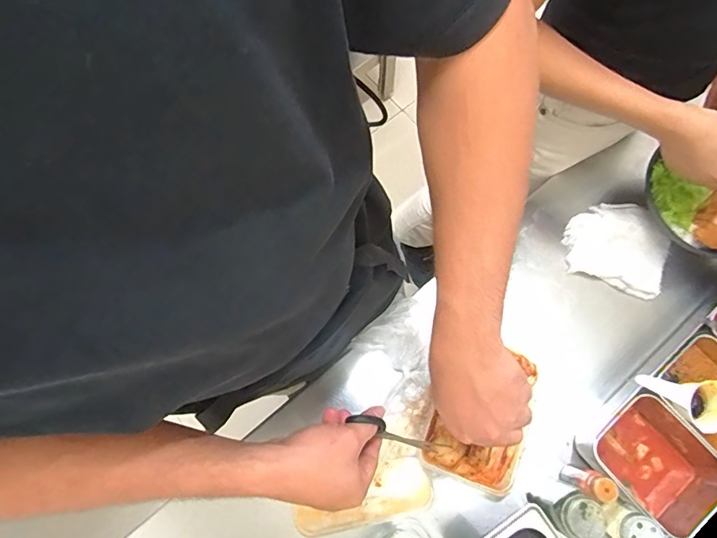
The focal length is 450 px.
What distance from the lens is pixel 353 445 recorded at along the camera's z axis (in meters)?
0.392

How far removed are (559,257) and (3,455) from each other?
0.630m

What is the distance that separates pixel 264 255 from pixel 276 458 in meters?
0.179

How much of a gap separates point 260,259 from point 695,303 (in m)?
0.603

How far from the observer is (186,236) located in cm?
23.5

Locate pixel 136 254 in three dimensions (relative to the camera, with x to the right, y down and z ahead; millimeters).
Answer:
(-110, -7, 221)

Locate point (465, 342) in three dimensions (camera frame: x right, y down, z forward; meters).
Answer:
(0.081, 0.056, 0.348)

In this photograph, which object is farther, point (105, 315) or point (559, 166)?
point (559, 166)

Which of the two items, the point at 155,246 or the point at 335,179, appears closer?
the point at 155,246

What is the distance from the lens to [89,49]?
0.145m

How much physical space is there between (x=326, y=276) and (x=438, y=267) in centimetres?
8.5

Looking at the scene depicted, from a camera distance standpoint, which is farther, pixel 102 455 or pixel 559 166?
pixel 559 166

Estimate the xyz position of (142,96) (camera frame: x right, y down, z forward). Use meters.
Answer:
(-0.081, -0.065, 0.167)

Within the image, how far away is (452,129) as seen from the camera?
29.4 centimetres

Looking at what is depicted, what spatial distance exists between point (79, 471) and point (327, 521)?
1.030 ft

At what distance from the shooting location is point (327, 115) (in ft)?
0.863

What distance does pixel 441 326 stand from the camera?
13.94 inches

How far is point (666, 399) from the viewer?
0.517 m

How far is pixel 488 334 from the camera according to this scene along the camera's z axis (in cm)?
34.7

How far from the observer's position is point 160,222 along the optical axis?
0.725 feet

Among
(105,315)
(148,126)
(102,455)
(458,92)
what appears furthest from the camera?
(102,455)

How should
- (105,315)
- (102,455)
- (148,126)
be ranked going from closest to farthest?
(148,126)
(105,315)
(102,455)

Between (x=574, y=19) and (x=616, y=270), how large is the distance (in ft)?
1.016
